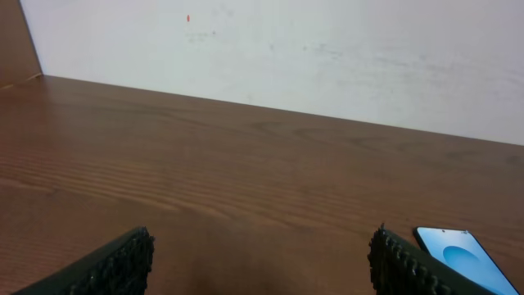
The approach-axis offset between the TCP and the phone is 16.0 centimetres.
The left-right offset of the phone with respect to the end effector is 22.5 centimetres right.
